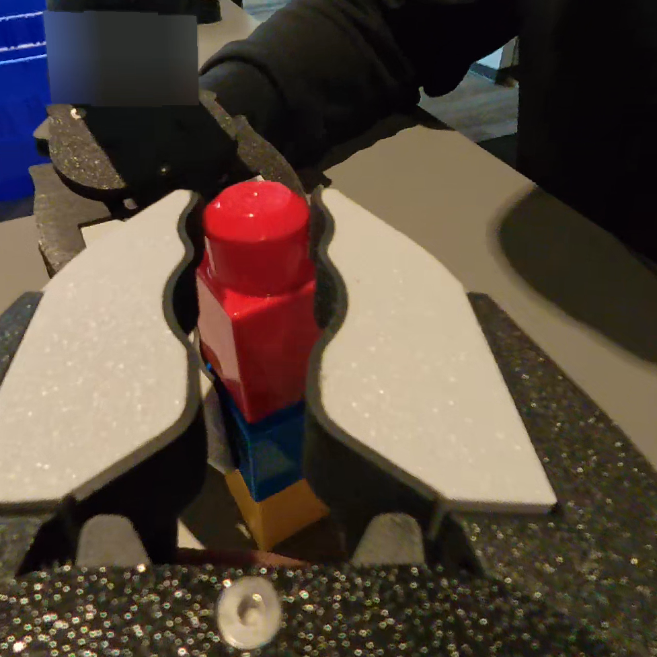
Question: Is it the case that pixel (x=595, y=425) lies farther from the camera than pixel (x=107, y=639)? True or false?
Answer: true

Question: If I'm looking through this camera, how far away is the red block at pixel (x=257, y=306), in mm? Number only.
Answer: 129

Question: Give the depth of pixel (x=196, y=241) relative to the camera. [mm] Number only.
Answer: 119

Question: What distance is there between the red block at pixel (x=257, y=306) and pixel (x=595, y=425), in mm? Number only.
Answer: 73

Question: Pixel (x=651, y=360) closer than 610 millimetres to the lens? True or false?
Answer: true

Question: Between pixel (x=107, y=639) and pixel (x=506, y=264), what's the distance, in mm? Number only.
Answer: 310

Question: Give the 3D distance separating pixel (x=381, y=243) and pixel (x=196, y=241). [mm] Number only.
Answer: 42

